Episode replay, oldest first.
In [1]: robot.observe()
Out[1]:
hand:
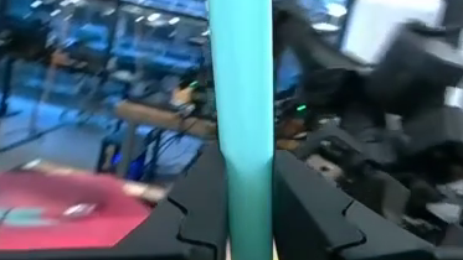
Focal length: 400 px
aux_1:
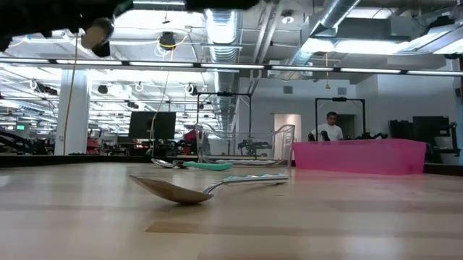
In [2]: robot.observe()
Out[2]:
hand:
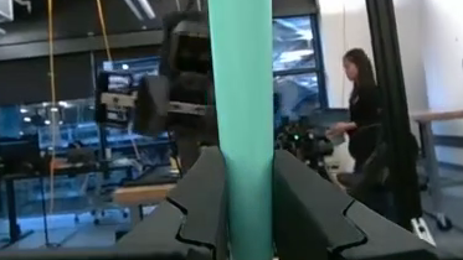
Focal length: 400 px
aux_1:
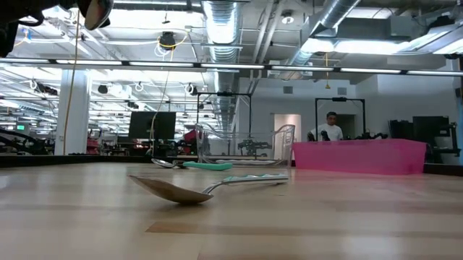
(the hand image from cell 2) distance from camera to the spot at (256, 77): 9 centimeters
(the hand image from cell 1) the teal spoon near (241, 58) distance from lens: 9 centimeters
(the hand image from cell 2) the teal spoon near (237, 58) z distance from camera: 9 centimeters
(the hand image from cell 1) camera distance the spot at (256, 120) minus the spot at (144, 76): -419 centimeters
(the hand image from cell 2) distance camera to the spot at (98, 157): 418 centimeters
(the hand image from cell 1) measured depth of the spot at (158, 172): 310 centimeters
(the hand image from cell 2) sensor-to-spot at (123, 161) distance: 420 centimeters
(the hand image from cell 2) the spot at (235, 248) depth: 10 centimeters
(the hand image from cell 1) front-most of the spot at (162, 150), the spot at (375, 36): The spot at (162, 150)
